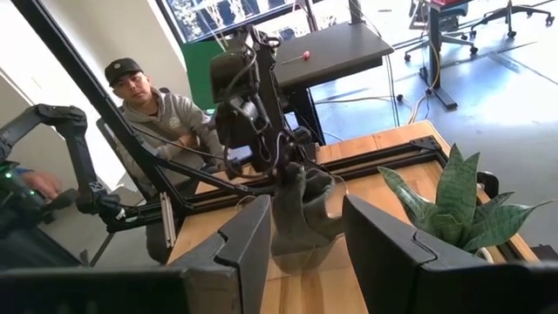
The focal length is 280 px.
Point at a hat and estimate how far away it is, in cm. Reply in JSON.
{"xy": [123, 65], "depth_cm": 146.6}
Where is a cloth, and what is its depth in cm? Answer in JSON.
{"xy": [307, 230], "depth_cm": 49.7}
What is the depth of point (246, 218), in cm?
8.2
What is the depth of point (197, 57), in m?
3.580
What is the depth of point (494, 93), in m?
2.345
